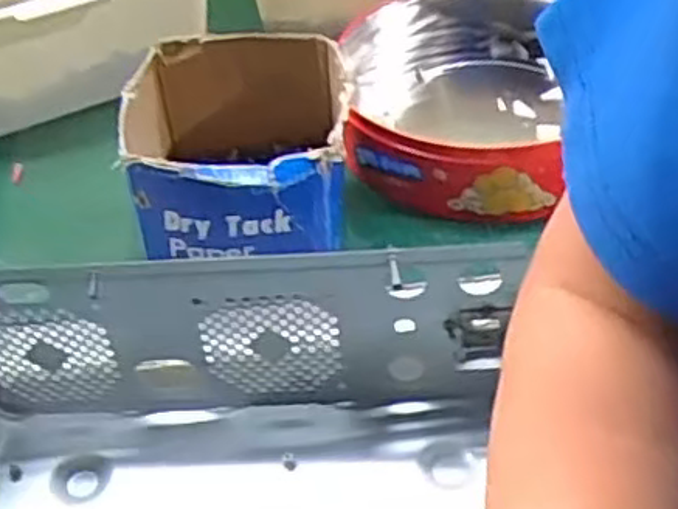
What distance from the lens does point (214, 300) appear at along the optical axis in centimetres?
49.0

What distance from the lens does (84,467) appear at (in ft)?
1.714

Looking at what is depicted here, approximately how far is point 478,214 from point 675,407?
39.7cm

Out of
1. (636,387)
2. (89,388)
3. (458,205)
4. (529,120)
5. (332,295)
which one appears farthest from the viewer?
(529,120)

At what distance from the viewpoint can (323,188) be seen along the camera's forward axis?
565mm

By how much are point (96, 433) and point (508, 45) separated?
0.504 m

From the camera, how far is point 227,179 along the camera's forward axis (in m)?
0.556

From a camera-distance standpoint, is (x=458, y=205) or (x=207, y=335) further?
(x=458, y=205)

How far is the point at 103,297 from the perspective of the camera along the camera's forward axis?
48.8 centimetres

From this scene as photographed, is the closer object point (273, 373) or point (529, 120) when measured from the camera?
point (273, 373)

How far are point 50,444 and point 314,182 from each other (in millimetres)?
214

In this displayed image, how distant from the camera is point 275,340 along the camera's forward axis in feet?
1.678

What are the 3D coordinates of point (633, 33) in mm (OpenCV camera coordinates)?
(81, -61, 260)

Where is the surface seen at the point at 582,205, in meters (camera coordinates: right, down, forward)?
(0.075, -0.015, 0.293)

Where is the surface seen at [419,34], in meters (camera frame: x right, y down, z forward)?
(0.073, -0.197, 0.850)

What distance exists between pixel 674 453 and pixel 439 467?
0.790ft

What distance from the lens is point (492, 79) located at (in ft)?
2.668

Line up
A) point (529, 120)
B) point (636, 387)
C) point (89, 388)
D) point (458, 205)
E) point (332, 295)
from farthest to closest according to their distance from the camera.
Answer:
point (529, 120)
point (458, 205)
point (89, 388)
point (332, 295)
point (636, 387)

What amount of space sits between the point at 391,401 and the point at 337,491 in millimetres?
63

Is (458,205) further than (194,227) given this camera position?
Yes

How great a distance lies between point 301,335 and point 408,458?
0.088 metres

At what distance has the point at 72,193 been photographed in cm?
73.5

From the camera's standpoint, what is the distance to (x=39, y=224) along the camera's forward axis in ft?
2.354
